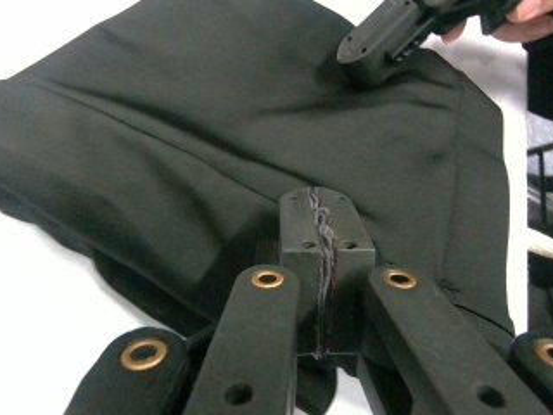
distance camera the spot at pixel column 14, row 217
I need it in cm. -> The depth of the spot at pixel column 14, row 217 is 13.5 cm.
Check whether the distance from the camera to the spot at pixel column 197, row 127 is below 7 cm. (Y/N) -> N
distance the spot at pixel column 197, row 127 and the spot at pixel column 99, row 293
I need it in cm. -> distance from the spot at pixel column 197, row 127 to the spot at pixel column 99, row 293 is roughly 7.6 cm
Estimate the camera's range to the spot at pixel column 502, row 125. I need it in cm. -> From the viewpoint of this photo, the spot at pixel column 502, row 125 is 22.7 cm away.
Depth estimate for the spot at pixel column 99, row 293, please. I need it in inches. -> Seen from the camera, the spot at pixel column 99, row 293 lies at a depth of 5.1 in.
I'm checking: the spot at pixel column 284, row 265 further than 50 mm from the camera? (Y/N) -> Y
